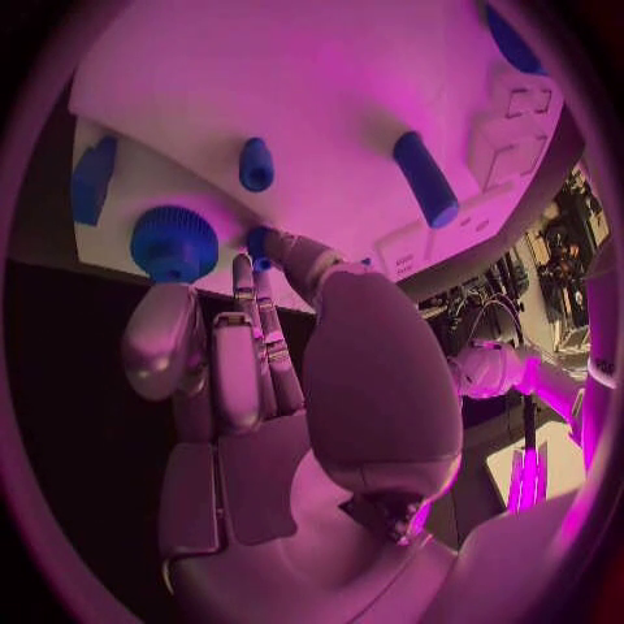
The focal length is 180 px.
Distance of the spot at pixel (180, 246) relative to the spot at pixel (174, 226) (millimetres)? Around 9 millimetres
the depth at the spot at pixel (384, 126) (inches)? Around 2.1 inches
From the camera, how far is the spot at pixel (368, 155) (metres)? Around 0.066 metres
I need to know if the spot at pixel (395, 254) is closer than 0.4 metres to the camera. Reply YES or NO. YES
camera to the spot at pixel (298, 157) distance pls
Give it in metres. Around 0.063 metres
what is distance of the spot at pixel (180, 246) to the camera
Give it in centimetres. Around 7.8 centimetres
